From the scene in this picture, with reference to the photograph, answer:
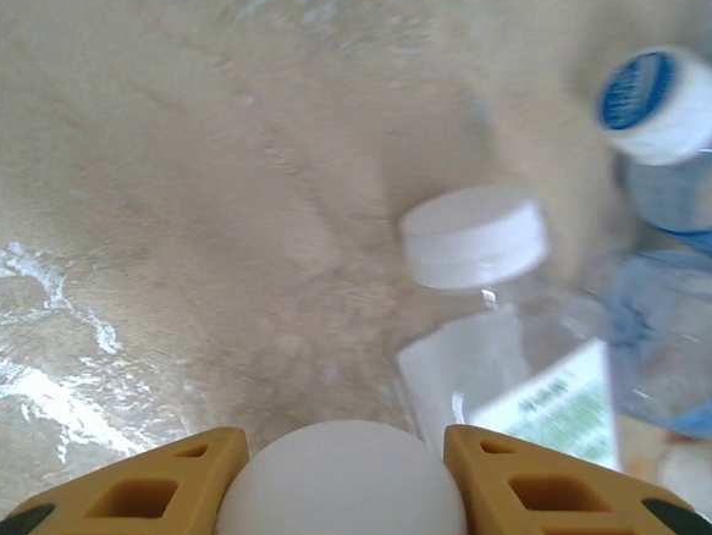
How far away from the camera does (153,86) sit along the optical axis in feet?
0.402

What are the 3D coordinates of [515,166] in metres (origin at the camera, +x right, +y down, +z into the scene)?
(0.058, -0.037, 0.175)

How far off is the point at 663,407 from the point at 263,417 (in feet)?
0.457

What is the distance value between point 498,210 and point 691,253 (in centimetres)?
8.9

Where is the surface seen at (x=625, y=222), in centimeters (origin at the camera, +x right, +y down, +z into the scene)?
(11.3, -1.9, 20.2)

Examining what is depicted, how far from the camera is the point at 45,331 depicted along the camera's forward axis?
124mm

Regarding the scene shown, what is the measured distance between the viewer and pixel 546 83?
0.567ft

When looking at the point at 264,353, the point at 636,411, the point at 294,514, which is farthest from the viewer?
the point at 636,411

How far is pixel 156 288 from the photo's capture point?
0.134 m

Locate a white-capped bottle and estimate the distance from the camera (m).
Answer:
(475, 233), 0.126 m

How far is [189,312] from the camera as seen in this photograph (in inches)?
5.47

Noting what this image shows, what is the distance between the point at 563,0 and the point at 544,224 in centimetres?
7.8

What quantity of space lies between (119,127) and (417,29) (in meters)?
0.093

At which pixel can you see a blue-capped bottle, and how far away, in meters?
(667,99), 0.138 meters

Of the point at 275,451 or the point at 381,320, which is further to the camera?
the point at 381,320

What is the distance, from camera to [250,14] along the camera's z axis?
0.421ft

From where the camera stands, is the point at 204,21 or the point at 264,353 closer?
the point at 204,21

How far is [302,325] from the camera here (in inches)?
6.08

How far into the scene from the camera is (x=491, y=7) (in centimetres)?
15.7
